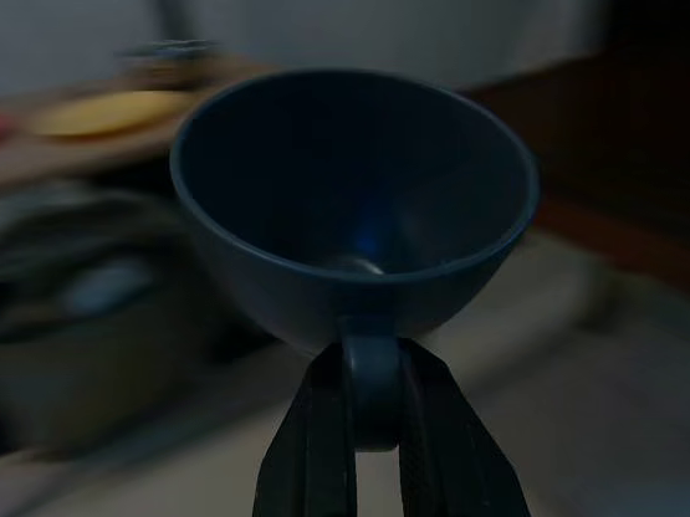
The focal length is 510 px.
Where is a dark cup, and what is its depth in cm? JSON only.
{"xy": [352, 198], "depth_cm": 17.5}
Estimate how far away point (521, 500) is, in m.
0.075
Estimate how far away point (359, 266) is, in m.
0.179
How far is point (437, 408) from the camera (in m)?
0.084
